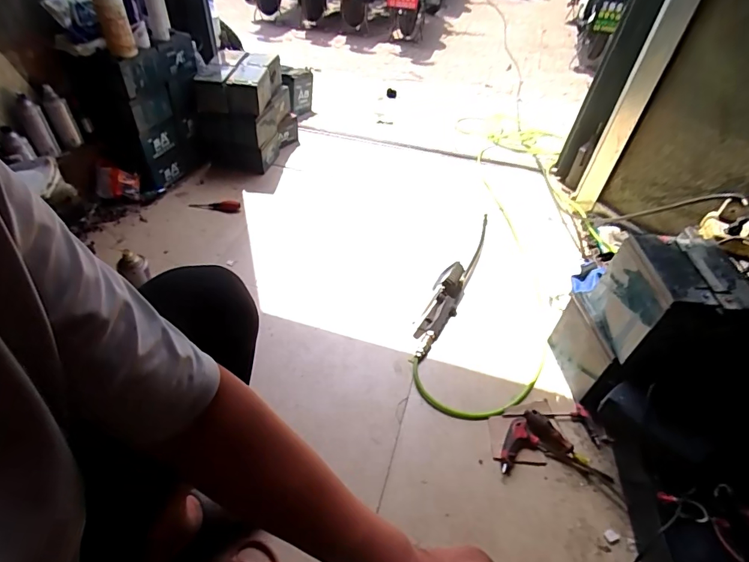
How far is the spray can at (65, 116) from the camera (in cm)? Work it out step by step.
Opposite edges: (44, 83), (75, 147)
Real size ≈ 19.1 cm
Apparent size = √((75 − 44)² + (147 − 83)²) = 71 px
Focal length ≈ 430 px
Distance from the camera = focal length × real size / apparent size = 430 × 19.1 / 71 = 115.7 cm
